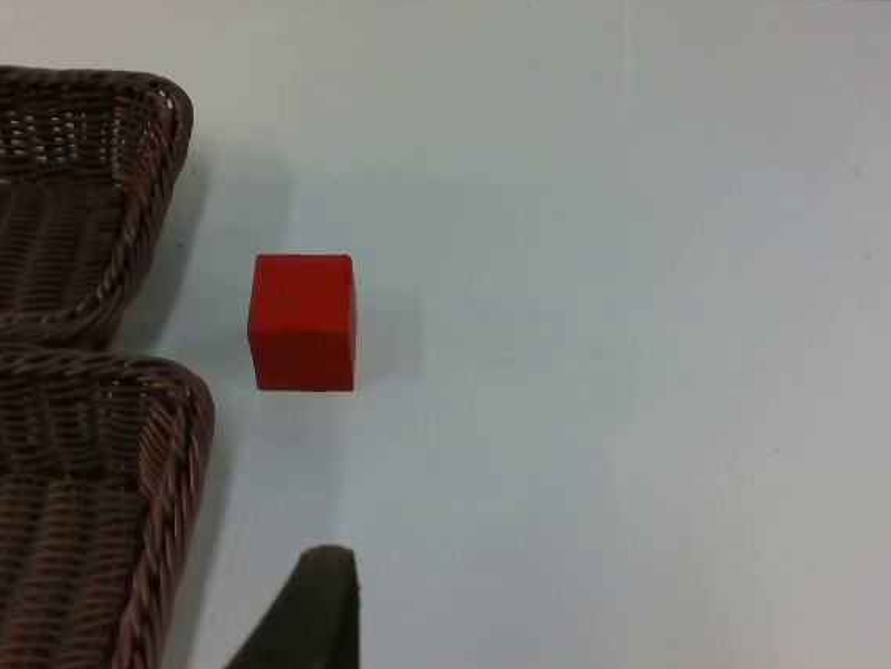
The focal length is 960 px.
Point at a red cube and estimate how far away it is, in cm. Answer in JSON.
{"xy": [301, 318], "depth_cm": 44.8}
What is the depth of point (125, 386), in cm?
40.6
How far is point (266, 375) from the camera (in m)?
0.472
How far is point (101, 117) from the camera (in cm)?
54.3
